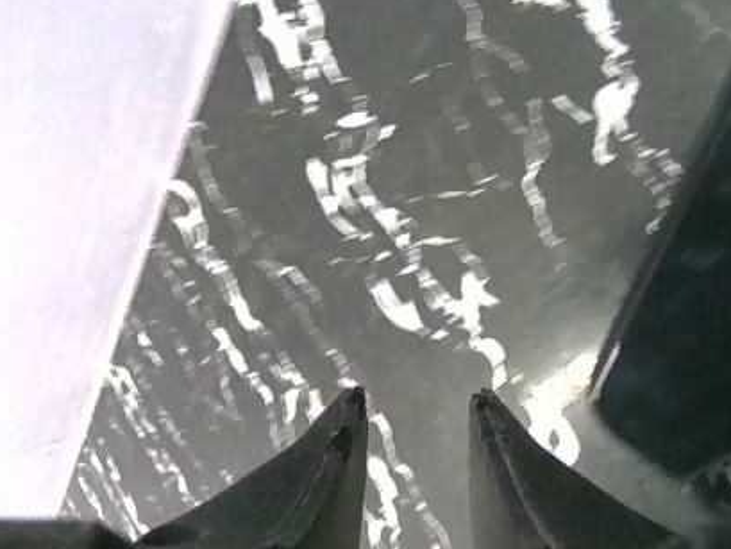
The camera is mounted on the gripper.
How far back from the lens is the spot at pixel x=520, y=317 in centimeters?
22.1
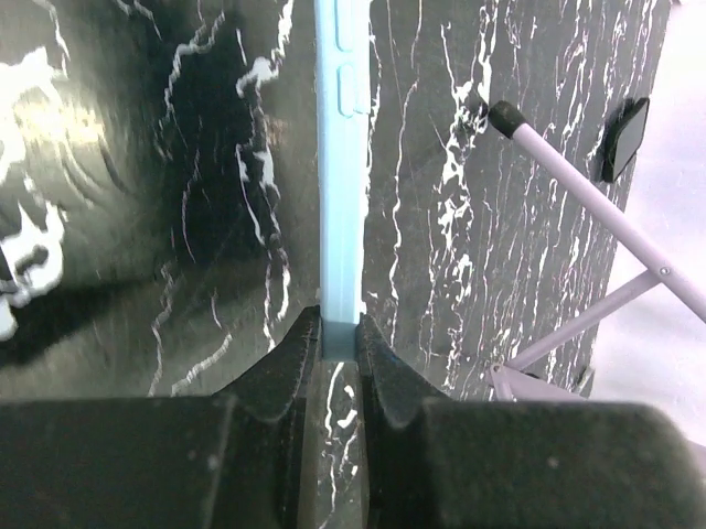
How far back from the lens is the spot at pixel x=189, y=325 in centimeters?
17.8
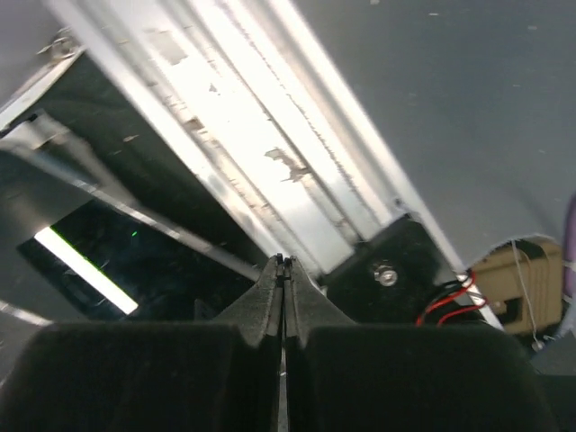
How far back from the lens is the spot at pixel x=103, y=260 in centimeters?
17.1
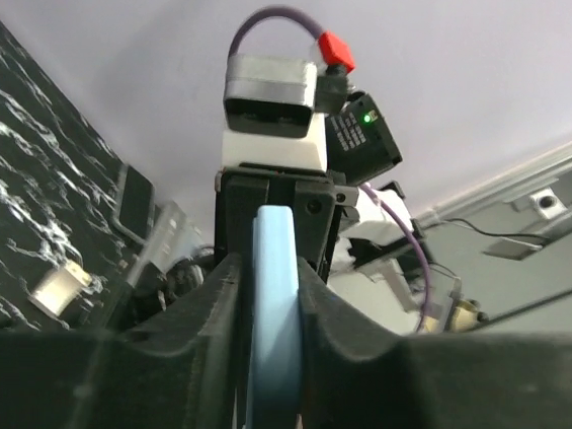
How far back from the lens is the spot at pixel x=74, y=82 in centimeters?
65.8
